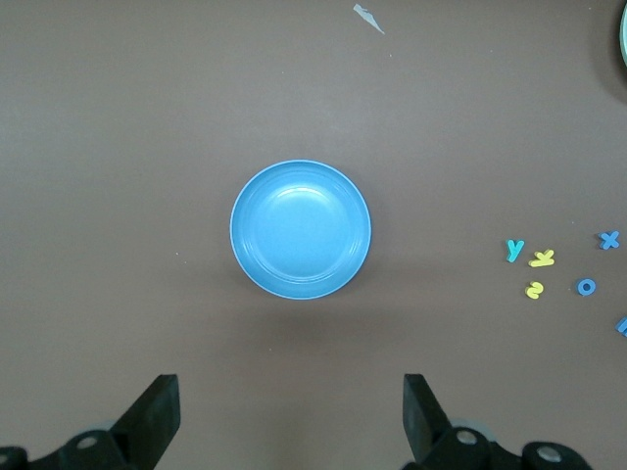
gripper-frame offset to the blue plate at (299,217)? 1.5 cm left, 5.9 cm up, 38.9 cm forward
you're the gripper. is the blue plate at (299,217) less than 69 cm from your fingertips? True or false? true
